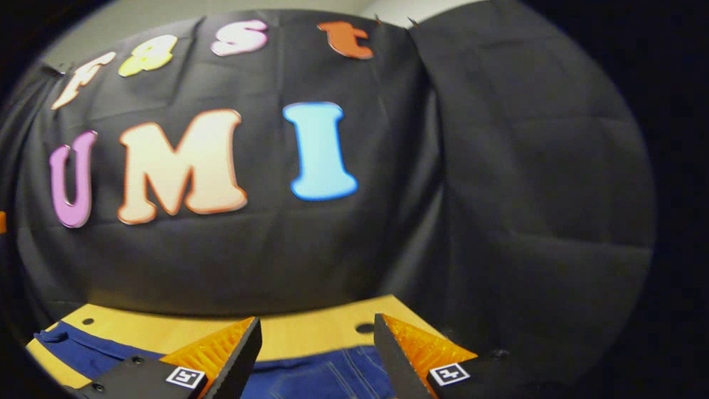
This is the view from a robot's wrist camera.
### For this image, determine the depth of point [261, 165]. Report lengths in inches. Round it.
21 inches

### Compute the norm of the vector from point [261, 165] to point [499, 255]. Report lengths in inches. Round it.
31 inches

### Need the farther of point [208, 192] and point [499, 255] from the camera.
point [499, 255]

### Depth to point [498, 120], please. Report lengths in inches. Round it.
24 inches

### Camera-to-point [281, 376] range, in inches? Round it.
11 inches

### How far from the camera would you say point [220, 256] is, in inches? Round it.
19 inches

